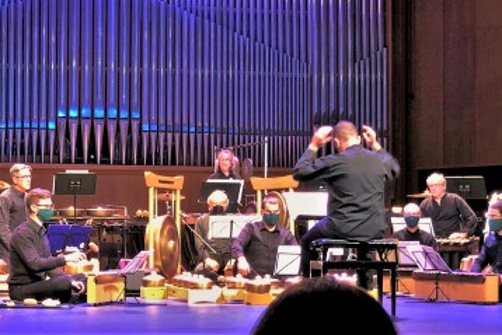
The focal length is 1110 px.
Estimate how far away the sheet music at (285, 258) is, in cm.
1067.2
